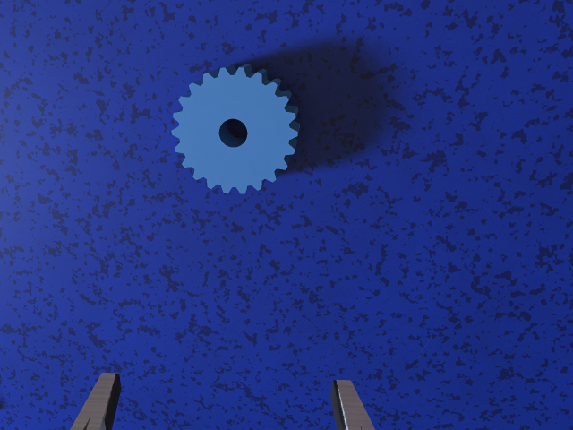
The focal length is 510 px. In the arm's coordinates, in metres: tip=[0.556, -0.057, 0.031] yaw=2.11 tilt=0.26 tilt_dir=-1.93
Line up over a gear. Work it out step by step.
Gear: at (216, 139)
Spot straight below the gripper: (267, 237)
Error right in the image ≈ -0.023 m
Error up in the image ≈ 0.052 m
Image right, in the arm's axes = (cos(yaw), sin(yaw)) = (cos(2.11), sin(2.11)) = (-0.513, 0.858)
Image up, in the arm's axes = (-sin(yaw), cos(yaw)) = (-0.858, -0.513)
Move = error right × image right + error up × image up = -0.023 × (-0.513, 0.858) + 0.052 × (-0.858, -0.513) = (-0.033, -0.046) m
Goal = tip + move = (0.556, -0.057) + (-0.033, -0.046) = (0.523, -0.103) m
Length of the move = √((-0.033)² + (-0.046)²) = 0.057 m
Lined up before the move (within 0.02 m)? 0.057 ≥ 0.02, so no
